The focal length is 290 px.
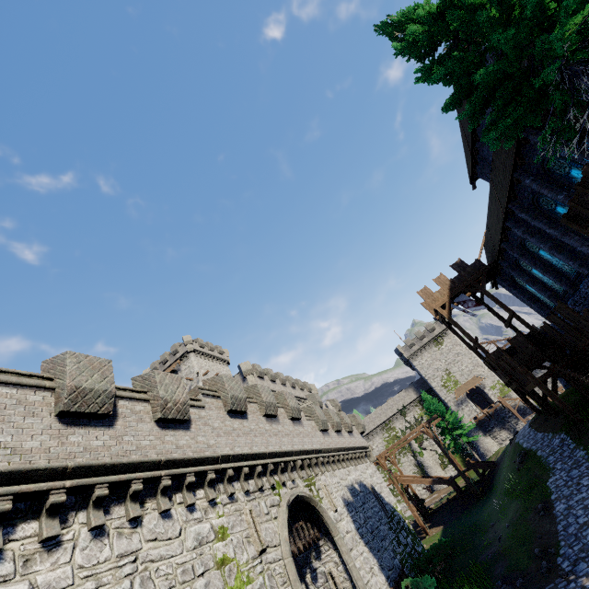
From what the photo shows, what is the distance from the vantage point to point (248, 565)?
31.8 feet

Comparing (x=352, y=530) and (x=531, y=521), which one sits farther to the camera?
(x=352, y=530)

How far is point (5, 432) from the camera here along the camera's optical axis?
6492mm

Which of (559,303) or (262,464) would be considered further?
(559,303)

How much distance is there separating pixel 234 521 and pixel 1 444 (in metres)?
7.57

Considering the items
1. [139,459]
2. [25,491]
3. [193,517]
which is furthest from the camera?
[193,517]

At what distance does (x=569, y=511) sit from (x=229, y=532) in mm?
13917

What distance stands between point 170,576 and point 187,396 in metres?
5.08

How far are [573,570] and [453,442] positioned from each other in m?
29.0

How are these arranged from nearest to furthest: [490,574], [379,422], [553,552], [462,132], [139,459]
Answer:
[139,459] < [553,552] < [490,574] < [462,132] < [379,422]

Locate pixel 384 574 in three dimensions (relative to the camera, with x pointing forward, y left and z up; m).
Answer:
(16.09, -4.90, -15.31)

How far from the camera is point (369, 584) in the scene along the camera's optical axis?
1432 cm

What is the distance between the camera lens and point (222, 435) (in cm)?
1218

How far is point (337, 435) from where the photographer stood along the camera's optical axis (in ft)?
76.7

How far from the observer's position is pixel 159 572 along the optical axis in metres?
7.51

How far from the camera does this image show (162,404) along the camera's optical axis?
399 inches

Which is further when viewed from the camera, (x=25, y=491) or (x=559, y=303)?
(x=559, y=303)

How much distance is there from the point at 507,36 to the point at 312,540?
21.2 meters

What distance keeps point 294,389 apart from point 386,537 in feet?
87.2

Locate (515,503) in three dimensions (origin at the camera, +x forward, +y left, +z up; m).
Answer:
(16.22, -12.19, -11.53)

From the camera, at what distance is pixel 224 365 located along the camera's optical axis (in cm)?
5644

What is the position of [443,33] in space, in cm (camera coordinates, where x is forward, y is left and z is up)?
(1105, -558, 979)

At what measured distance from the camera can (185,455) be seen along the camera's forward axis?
1002 cm
